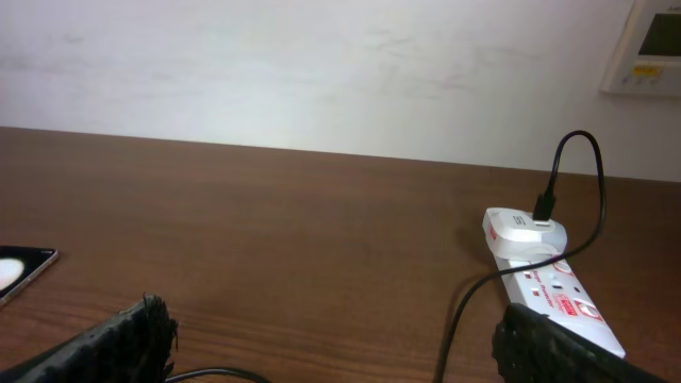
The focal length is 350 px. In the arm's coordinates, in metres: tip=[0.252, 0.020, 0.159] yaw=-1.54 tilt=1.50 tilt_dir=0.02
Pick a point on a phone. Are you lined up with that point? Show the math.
Phone: pixel (25, 261)
Going straight down, the gripper lands: below the image
Gap right in the image ≈ -0.315 m
Gap up in the image ≈ 0.204 m
Image right, in the arm's axes = (cos(yaw), sin(yaw)) = (cos(-1.54), sin(-1.54)) = (0.031, -1.000)
Image up, in the arm's axes = (-sin(yaw), cos(yaw)) = (1.000, 0.031)
Move = gap right · image right + gap up · image up = -0.315 · (0.031, -1.000) + 0.204 · (1.000, 0.031) = (0.194, 0.321) m
Target = tip + move = (0.252, 0.020) + (0.194, 0.321) = (0.446, 0.341) m
Length of the move = √(0.194² + 0.321²) = 0.375 m
Lined up (within 0.02 m)? 0.375 ≥ 0.02, so no
